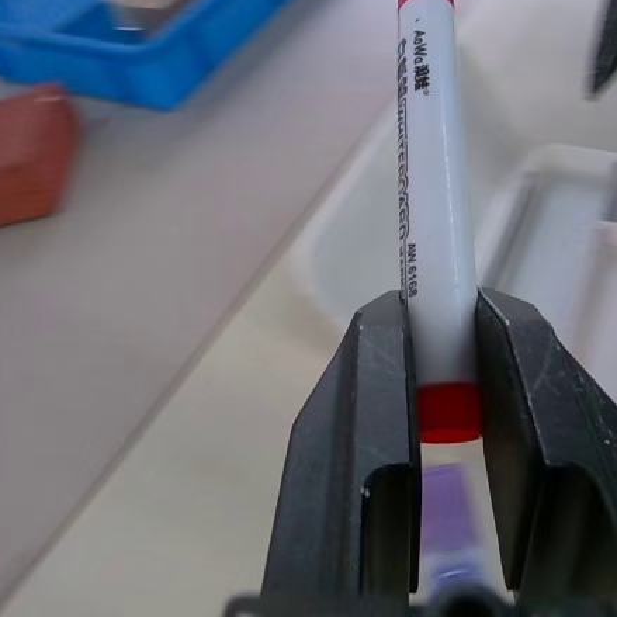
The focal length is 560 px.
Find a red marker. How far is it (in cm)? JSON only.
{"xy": [439, 283], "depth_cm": 9.4}
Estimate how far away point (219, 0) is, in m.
0.472
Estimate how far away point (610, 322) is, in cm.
28.3
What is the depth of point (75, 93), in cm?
50.7
